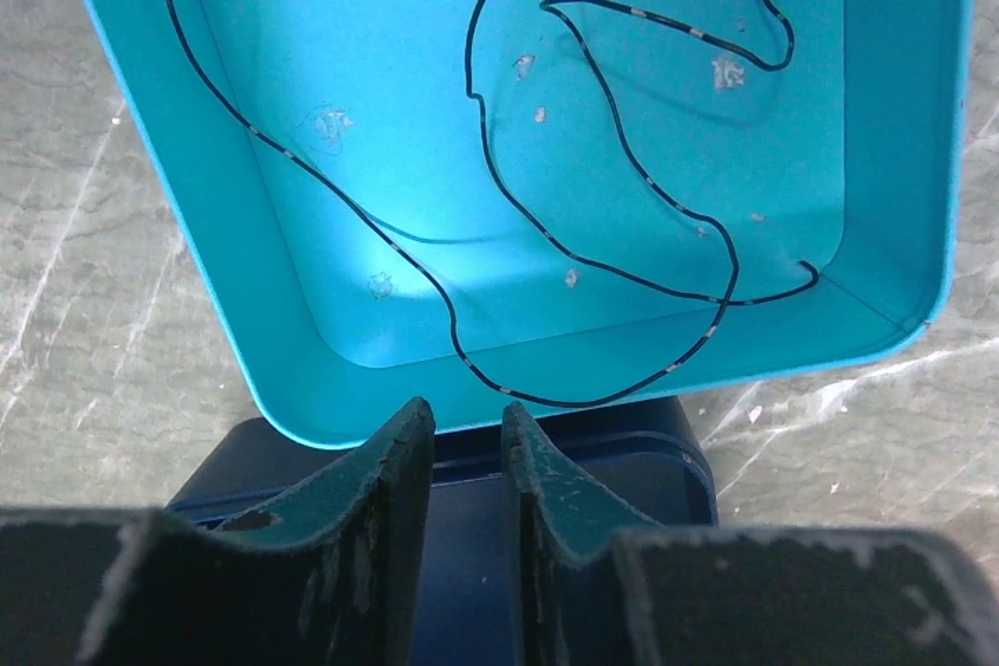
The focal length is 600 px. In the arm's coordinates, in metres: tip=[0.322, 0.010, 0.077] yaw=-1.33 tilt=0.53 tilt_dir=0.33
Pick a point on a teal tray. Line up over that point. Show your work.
Teal tray: at (805, 151)
Where the gripper would land: (485, 317)
Gap right in the image: about 0.100 m
Gap up in the image: about 0.059 m
Image right, in the arm's axes = (cos(yaw), sin(yaw)) = (cos(-1.33), sin(-1.33)) = (0.238, -0.971)
Image up, in the arm's axes = (-sin(yaw), cos(yaw)) = (0.971, 0.238)
Move = gap right * image right + gap up * image up = 0.100 * (0.238, -0.971) + 0.059 * (0.971, 0.238) = (0.081, -0.083) m
Goal = tip + move = (0.322, 0.010) + (0.081, -0.083) = (0.403, -0.073) m
Distance to move = sqrt(0.081^2 + (-0.083)^2) = 0.116 m
Lined up before the move (within 0.02 m)? 0.116 >= 0.02, so no
